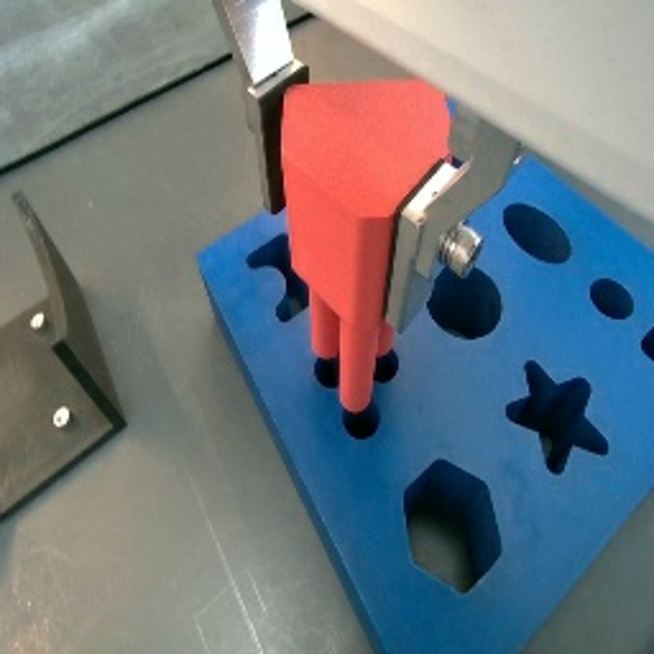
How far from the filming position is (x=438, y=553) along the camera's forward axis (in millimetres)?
217

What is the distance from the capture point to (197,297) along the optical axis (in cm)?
30.9

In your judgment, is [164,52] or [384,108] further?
[164,52]

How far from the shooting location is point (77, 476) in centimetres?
25.0

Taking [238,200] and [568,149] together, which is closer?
[568,149]

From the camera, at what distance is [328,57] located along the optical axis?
1.508 feet

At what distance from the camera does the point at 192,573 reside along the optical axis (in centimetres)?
21.9

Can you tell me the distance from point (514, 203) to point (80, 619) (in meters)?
0.32

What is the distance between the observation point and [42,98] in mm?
411

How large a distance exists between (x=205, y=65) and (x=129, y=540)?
40.0 cm

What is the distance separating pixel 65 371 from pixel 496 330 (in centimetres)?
28.3

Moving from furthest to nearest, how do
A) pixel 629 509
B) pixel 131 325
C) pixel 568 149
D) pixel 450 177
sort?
pixel 131 325 > pixel 629 509 > pixel 450 177 > pixel 568 149

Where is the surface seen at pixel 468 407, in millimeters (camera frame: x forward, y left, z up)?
(198, -74, -30)

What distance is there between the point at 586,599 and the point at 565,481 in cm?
5.6

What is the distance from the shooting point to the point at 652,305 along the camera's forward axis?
21.8cm

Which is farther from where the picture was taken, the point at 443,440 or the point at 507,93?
the point at 443,440

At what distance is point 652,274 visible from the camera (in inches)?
8.93

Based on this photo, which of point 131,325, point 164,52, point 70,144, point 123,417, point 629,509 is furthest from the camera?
point 164,52

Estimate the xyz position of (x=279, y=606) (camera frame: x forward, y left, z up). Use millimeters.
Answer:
(208, 21, -110)

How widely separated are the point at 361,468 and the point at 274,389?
0.06 m

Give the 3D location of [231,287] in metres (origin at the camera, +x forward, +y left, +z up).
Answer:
(0.245, 0.054, 0.018)

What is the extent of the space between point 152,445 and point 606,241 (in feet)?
0.98

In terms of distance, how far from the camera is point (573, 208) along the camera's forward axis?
0.26 m
